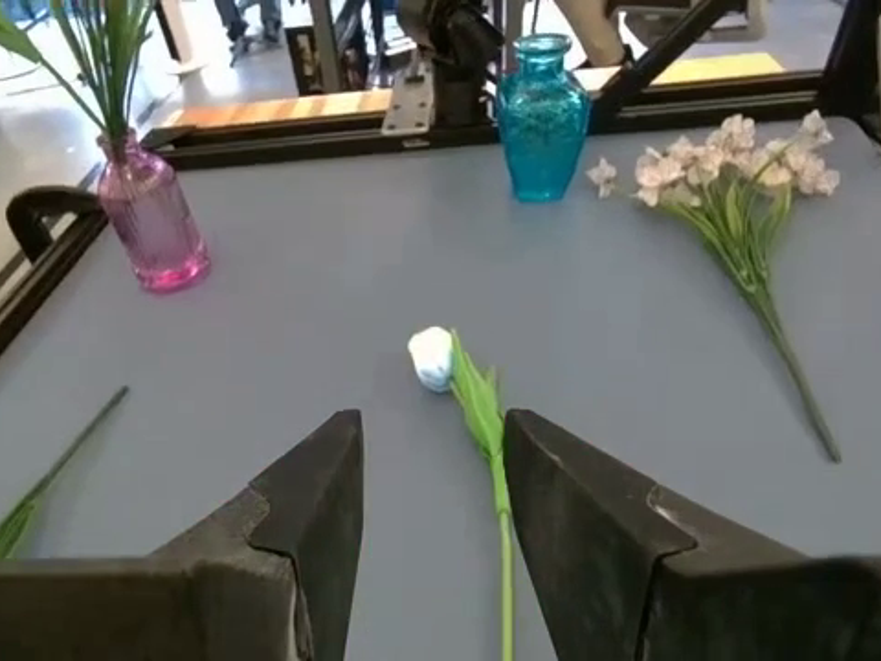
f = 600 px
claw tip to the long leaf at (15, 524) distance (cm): 32.1
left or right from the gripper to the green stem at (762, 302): right
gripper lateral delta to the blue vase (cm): right by 11.6
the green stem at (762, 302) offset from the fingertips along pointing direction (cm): 27.5
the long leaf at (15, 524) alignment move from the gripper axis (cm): left by 21.5 and down by 15.7
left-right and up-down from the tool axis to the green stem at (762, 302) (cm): right by 24.0 and down by 5.5
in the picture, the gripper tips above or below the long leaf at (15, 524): above
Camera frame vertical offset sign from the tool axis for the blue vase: up
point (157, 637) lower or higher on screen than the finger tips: lower
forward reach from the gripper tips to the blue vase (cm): 40.2
